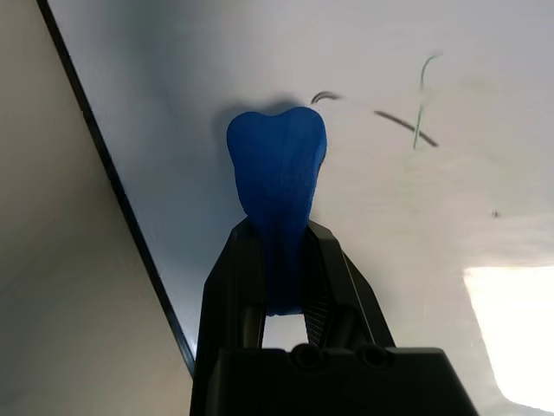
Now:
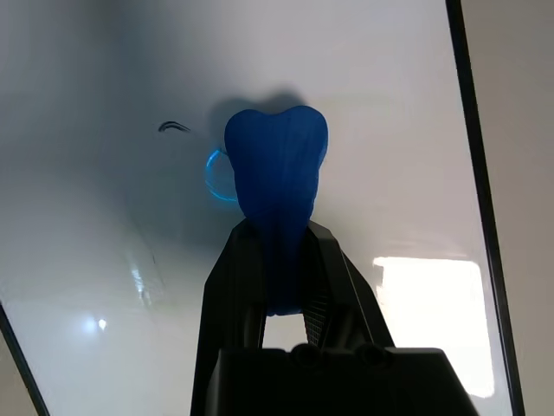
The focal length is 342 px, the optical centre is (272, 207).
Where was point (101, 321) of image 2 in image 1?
hidden
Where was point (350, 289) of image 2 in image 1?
on the gripper
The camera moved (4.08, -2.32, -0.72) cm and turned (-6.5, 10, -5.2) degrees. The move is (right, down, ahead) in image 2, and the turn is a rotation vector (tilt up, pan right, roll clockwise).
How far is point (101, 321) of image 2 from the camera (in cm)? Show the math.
In image 1: hidden, so can't triangulate
Estimated depth ≈ 16.7 cm
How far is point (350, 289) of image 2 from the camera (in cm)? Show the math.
In image 1: it moves with the camera, so can't triangulate
Estimated depth ≈ 9.2 cm
